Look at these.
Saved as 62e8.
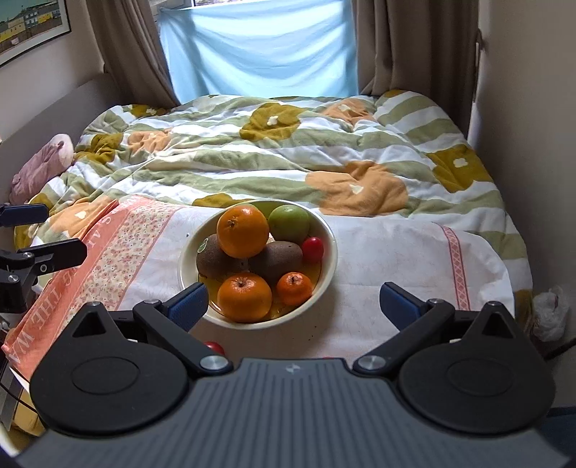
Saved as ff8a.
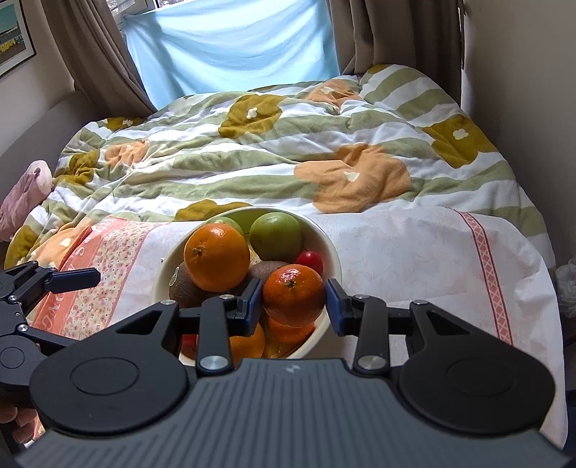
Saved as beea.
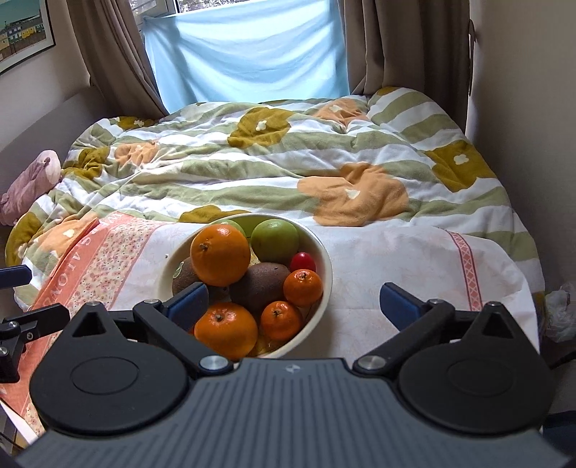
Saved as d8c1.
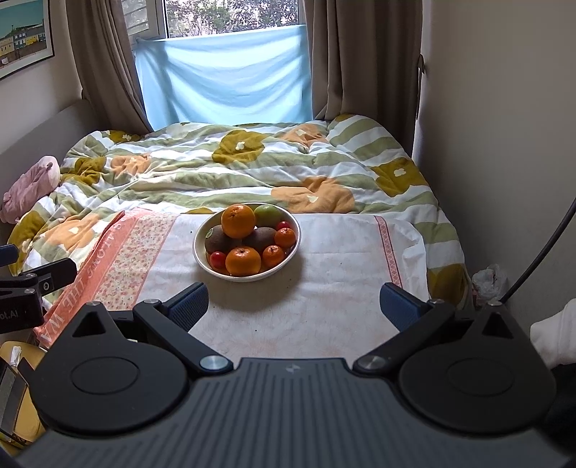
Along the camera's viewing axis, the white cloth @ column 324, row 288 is 43.2 cm out.
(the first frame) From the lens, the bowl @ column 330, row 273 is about 29.3 cm away.
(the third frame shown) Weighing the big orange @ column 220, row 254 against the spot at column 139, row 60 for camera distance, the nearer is the big orange @ column 220, row 254.
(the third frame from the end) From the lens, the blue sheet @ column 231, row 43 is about 119.3 cm away.
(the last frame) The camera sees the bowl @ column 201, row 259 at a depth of 45.5 cm.
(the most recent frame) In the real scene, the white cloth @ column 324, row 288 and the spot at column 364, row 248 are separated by 12.3 cm, point to point.
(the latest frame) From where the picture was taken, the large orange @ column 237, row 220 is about 44.9 cm away.
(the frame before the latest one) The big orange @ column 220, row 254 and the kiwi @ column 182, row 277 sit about 7.0 cm from each other.
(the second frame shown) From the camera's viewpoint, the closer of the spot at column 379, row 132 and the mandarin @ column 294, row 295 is the mandarin @ column 294, row 295.
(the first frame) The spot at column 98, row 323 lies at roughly 6.8 cm from the camera.
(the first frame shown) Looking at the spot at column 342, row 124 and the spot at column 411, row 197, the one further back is the spot at column 342, row 124.
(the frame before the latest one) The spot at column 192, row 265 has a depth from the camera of 25.2 cm.
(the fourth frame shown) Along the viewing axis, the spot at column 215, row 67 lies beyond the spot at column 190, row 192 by 43.3 cm.
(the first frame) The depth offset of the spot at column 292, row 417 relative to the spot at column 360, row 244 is -32.0 cm.
